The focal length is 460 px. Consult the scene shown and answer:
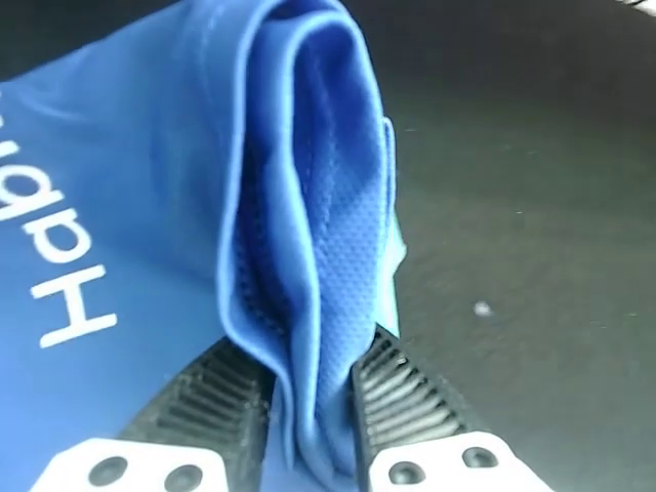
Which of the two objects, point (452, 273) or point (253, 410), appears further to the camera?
point (452, 273)

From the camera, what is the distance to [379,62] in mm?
245

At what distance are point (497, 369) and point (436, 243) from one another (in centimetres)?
7.4

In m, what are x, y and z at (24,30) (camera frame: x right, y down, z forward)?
(-0.126, -0.086, 0.182)

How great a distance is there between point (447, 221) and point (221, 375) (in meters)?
0.176

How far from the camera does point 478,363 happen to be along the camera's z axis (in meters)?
0.241

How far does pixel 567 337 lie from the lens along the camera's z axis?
10.54 inches

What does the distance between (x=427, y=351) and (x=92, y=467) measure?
0.591 feet

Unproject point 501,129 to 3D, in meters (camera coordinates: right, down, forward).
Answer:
(0.095, -0.068, 0.272)

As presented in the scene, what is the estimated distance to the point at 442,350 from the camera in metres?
0.235

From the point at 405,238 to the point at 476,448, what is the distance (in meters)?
0.162

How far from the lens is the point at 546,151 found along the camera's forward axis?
0.283 meters

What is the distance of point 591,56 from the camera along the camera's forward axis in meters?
0.311

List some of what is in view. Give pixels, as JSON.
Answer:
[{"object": "blue shirt", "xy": [124, 185]}]

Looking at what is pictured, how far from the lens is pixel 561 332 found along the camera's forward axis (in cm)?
26.6

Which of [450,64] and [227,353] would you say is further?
[450,64]

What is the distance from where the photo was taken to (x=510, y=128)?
274 mm
